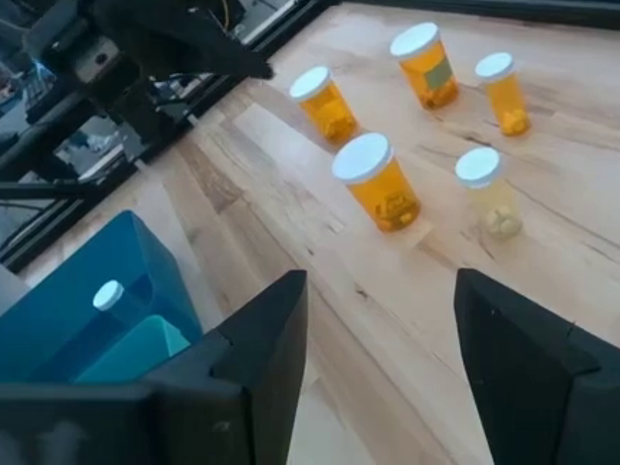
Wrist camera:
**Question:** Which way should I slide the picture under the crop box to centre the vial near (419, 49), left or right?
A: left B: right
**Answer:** A: left

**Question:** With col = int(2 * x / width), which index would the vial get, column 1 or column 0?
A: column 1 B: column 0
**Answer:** A: column 1

